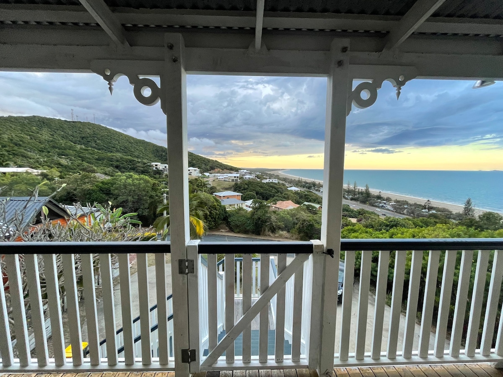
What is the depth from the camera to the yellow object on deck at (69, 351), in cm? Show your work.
Edge pixels: (65, 355), (88, 343)
Actual size across the view ~ 28.2 cm
Apparent size = sqrt((88 - 65)**2 + (355 - 343)**2) = 26 px
Focal length ~ 200 px
Depth = focal length * actual size / apparent size = 200 * 28.2 / 26 = 216.9 cm
